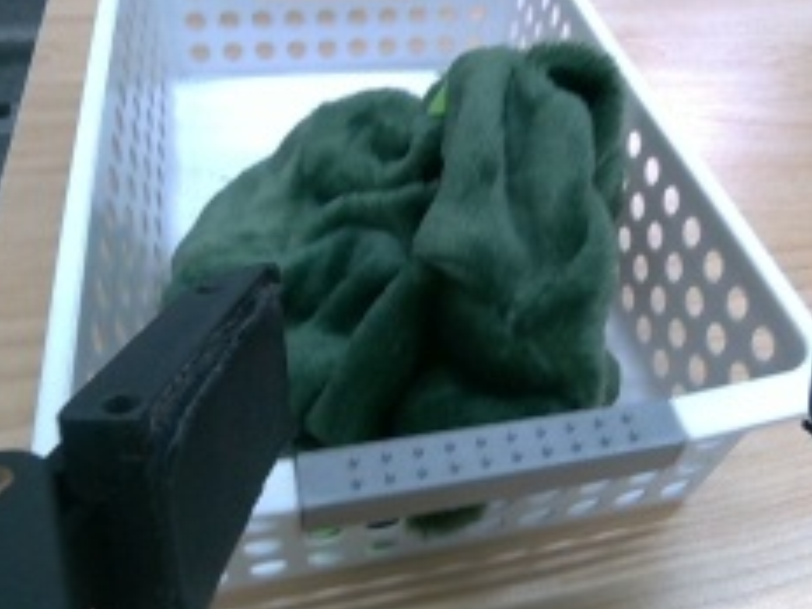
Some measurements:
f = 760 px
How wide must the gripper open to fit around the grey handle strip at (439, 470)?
0.6 in.
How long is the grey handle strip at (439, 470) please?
3.2 in.
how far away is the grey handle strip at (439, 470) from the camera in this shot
5.9 in.
